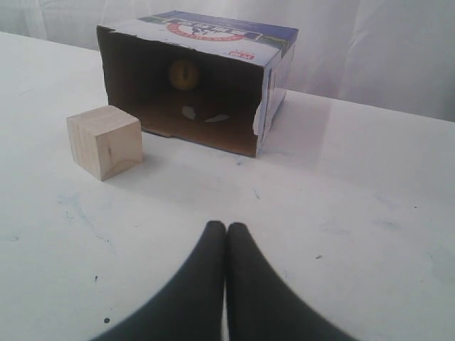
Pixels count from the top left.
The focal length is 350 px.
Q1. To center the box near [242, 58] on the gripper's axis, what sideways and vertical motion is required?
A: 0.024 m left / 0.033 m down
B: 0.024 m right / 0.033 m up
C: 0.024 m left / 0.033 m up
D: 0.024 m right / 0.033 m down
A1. B

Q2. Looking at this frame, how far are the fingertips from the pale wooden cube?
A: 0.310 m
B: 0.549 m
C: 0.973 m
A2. A

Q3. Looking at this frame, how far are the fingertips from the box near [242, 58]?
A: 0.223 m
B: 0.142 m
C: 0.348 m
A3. C

